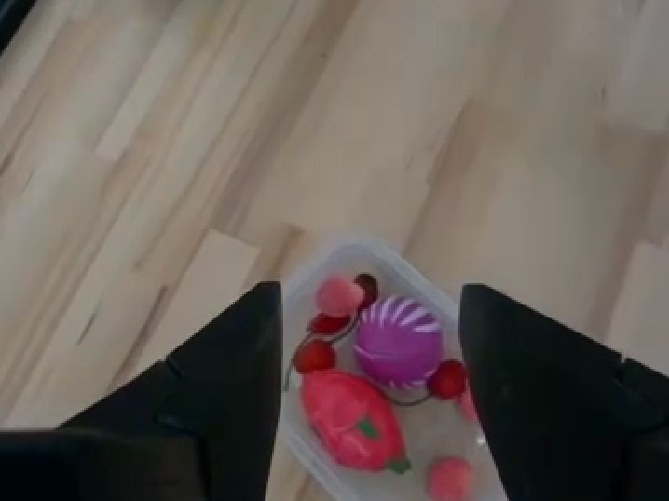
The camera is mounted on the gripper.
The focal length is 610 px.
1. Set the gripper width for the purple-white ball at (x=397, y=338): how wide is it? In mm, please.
about 51 millimetres
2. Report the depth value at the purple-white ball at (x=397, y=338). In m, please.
about 0.352 metres
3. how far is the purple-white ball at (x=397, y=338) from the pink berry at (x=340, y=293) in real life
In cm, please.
about 4.7 centimetres
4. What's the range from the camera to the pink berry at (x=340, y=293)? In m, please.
about 0.375 metres
